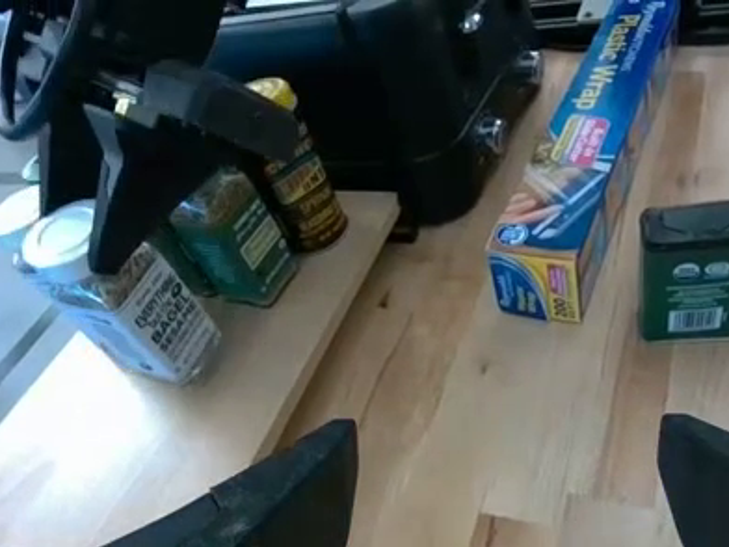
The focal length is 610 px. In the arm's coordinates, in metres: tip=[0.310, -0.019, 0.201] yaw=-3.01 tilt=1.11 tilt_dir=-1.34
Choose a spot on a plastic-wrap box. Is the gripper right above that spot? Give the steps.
Plastic-wrap box: pixel (581, 159)
Spot straight below the gripper: below the picture
Gap right in the picture ~ 0.053 m
Gap up in the picture ~ 0.304 m
Picture right, in the arm's axes = (cos(yaw), sin(yaw)) = (cos(-3.01), sin(-3.01)) = (-0.991, -0.131)
Picture up, in the arm's axes = (-sin(yaw), cos(yaw)) = (0.131, -0.991)
Move = gap right * picture right + gap up * picture up = 0.053 * (-0.991, -0.131) + 0.304 * (0.131, -0.991) = (-0.013, -0.308) m
New position = tip + move = (0.310, -0.019) + (-0.013, -0.308) = (0.297, -0.327) m
Distance to move = sqrt((-0.013)**2 + (-0.308)**2) = 0.308 m
Lined up (within 0.02 m)? 0.308 >= 0.02, so no
